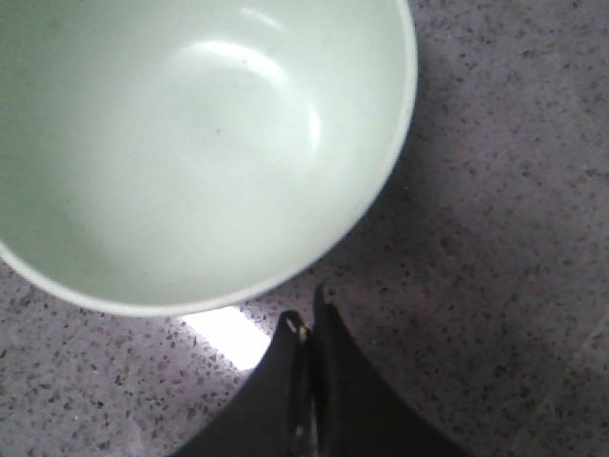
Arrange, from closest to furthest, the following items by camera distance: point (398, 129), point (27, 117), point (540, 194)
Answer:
point (398, 129)
point (27, 117)
point (540, 194)

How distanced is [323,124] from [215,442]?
0.407ft

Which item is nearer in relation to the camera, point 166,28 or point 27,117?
point 27,117

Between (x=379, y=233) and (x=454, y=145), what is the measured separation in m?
0.04

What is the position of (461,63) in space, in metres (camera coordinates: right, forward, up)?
(0.057, 0.176, 0.058)

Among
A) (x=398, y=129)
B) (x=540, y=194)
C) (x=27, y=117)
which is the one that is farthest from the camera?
(x=540, y=194)

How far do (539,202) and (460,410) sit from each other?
76 millimetres

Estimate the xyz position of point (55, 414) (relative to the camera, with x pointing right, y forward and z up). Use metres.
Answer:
(-0.088, 0.165, -0.069)

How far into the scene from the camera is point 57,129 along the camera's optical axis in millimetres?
152

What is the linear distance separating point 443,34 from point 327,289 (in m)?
0.11

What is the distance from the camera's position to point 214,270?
14.8 cm

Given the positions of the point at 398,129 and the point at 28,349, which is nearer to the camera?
the point at 398,129

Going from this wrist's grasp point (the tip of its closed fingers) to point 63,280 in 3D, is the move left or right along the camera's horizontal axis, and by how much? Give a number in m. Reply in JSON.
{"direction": "left", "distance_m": 0.062}

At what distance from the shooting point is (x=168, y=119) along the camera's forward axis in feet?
0.58

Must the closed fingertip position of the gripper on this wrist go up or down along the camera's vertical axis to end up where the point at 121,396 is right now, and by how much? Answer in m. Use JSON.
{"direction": "down", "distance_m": 0.030}

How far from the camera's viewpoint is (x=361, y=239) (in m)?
0.17

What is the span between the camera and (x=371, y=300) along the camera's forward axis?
0.533 ft

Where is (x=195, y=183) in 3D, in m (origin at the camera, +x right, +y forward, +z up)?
(-0.042, 0.172, 0.013)

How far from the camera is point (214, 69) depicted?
0.18 m

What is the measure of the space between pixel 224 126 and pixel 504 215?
0.11 meters

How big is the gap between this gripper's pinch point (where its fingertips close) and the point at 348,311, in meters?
0.05

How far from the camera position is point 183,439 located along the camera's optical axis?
159mm

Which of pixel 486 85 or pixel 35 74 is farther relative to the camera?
pixel 486 85

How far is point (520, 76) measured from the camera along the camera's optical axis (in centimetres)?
17.3

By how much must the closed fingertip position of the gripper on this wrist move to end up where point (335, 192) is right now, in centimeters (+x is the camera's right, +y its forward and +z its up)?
(0.8, 3.4, 4.0)

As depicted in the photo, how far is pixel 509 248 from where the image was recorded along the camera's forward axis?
6.38 inches

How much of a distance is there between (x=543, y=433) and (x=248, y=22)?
174 millimetres
